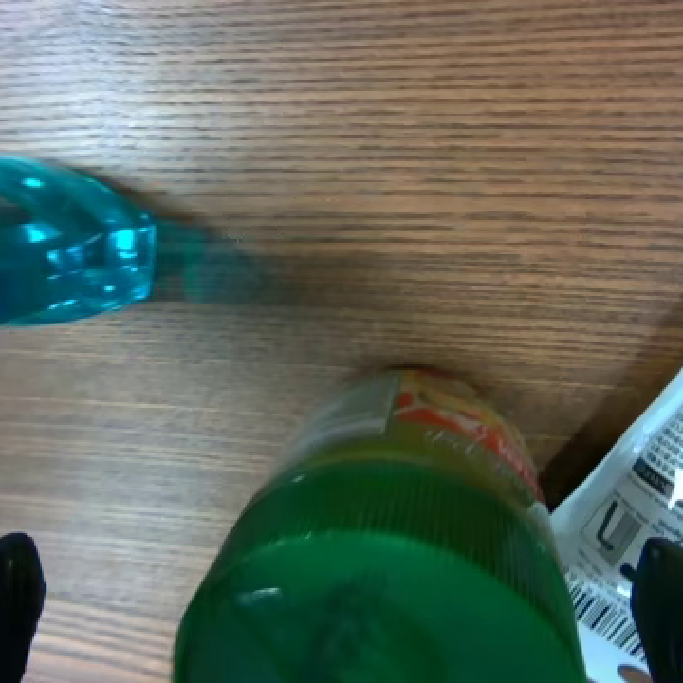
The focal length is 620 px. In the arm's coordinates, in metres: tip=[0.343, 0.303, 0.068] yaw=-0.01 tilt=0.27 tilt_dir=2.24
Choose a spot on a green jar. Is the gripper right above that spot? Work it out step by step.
Green jar: at (384, 579)
Spot straight below the gripper: (336, 565)
Gap right in the picture ≈ 0.008 m
Gap up in the picture ≈ 0.003 m
Picture right, in the arm's axes = (cos(yaw), sin(yaw)) = (cos(-0.01), sin(-0.01)) = (1.000, -0.010)
Picture up, in the arm's axes = (-sin(yaw), cos(yaw)) = (0.010, 1.000)
Move = gap right · picture right + gap up · picture up = 0.008 · (1.000, -0.010) + 0.003 · (0.010, 1.000) = (0.008, 0.003) m
Goal = tip + move = (0.343, 0.303) + (0.008, 0.003) = (0.351, 0.306) m
Distance to move = √(0.008² + 0.003²) = 0.009 m
Lined up (within 0.02 m)? 0.009 < 0.02, so yes
